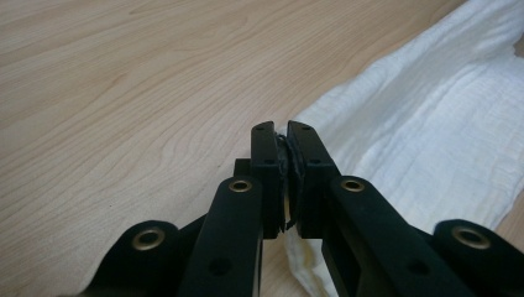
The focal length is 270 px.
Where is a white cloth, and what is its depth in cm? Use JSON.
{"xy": [419, 124], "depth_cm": 20.2}
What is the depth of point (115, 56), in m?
0.207
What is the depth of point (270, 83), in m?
0.210
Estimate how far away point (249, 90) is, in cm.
20.4
